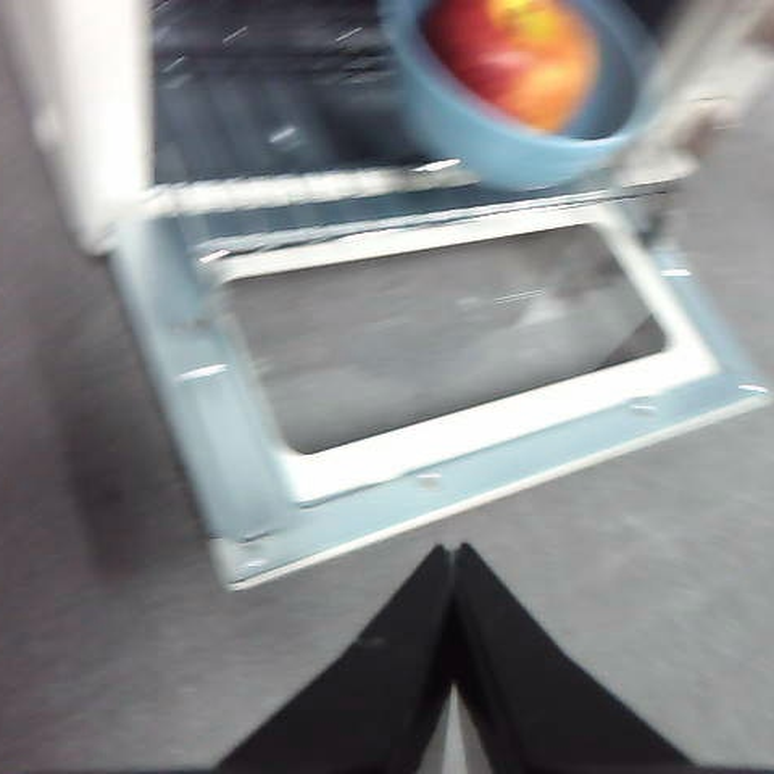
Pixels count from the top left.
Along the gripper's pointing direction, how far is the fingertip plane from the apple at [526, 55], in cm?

25.3 cm in the pointing direction.

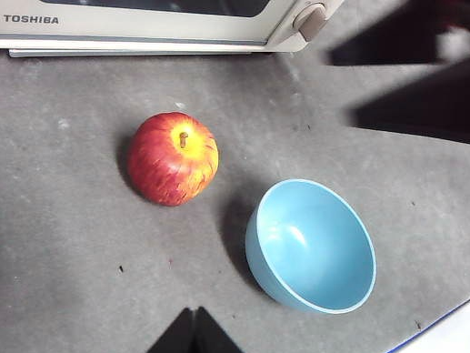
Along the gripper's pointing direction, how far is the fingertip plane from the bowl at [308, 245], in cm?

26.9 cm in the pointing direction.

